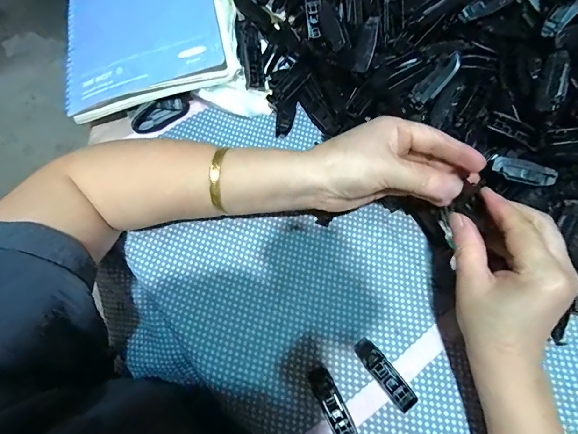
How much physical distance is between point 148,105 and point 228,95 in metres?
0.083

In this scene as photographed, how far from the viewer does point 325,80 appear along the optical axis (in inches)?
13.65

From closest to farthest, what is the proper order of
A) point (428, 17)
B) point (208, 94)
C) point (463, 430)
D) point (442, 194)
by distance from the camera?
1. point (442, 194)
2. point (463, 430)
3. point (428, 17)
4. point (208, 94)

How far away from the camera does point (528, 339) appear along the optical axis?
22.5cm

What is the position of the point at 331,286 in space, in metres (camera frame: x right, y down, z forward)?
(0.038, 0.062, 0.318)

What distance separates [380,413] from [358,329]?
0.065 meters

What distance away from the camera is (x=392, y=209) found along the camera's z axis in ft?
1.108

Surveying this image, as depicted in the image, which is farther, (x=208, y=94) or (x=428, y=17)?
(x=208, y=94)

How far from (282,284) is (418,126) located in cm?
17.1

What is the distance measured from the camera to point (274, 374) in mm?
294

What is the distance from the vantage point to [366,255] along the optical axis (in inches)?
12.78

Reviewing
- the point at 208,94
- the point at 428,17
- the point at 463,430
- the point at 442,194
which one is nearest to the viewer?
the point at 442,194

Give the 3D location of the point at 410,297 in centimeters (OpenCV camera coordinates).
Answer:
(10.5, 7.0, 30.9)

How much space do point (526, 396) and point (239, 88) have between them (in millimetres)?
348

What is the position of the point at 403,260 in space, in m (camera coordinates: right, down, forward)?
(0.103, 0.039, 0.321)

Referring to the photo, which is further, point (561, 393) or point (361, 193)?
point (561, 393)

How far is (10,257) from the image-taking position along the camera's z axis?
21.9 centimetres

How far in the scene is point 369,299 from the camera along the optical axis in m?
0.311

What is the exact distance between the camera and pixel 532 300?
215 millimetres

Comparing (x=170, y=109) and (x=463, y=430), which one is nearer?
(x=463, y=430)

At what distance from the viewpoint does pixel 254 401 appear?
288 millimetres

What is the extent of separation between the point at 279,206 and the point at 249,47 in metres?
0.187
